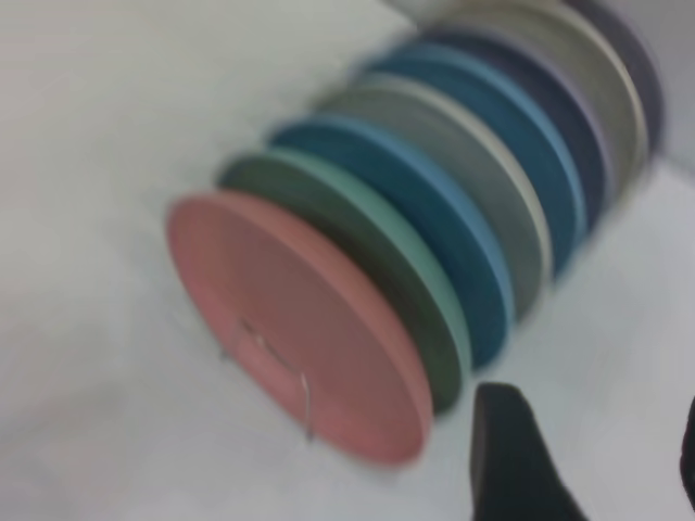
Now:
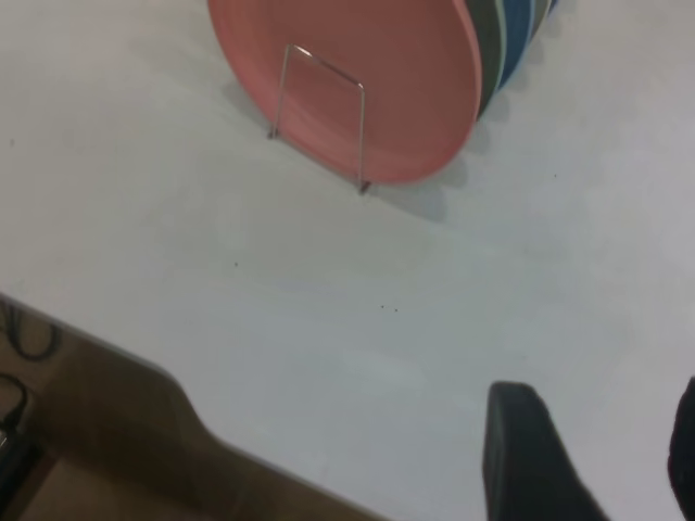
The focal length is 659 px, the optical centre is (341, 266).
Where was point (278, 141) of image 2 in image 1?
[229, 362]
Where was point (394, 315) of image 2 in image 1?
out of view
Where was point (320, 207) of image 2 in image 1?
[260, 453]
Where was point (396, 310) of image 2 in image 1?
out of view
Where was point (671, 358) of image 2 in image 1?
out of view
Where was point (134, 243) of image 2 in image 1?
[50, 475]
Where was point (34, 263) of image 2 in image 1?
out of view
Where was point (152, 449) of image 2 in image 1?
out of view
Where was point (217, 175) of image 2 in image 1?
[156, 399]
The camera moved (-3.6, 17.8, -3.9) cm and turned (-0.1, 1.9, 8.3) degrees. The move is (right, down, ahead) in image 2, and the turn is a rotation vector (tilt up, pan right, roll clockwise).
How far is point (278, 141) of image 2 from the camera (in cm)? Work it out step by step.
Same point in image 1: (229, 362)
Lens distortion: small
With the camera's turn undone = (229, 362) rotated by (0.1, -1.9, -8.3) degrees = (222, 378)
Parallax in y = 378 - 141 = 237 px
Pixels from centre = 378 - 266 = 112 px
Depth = (focal length * move down - pixels from centre * move ahead) / parallax = (659 * 17.8 - 112 * (-3.9)) / 237 = (11730.2 - (-436.8)) / 237 = 12167 / 237 = 51.3 cm
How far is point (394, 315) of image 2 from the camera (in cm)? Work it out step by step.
Same point in image 1: out of view, so can't triangulate
Depth ~ 45.5 cm
